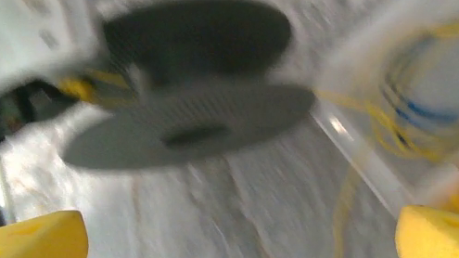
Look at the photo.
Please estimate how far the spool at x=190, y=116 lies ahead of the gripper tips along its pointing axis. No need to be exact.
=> 13cm
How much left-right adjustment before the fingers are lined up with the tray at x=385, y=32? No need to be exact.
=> Right by 11cm
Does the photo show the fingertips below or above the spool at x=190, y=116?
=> Below
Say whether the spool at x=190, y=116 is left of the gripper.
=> Yes
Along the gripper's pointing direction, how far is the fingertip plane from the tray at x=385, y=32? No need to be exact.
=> 20cm
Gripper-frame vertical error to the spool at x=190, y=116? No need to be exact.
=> Down by 4cm
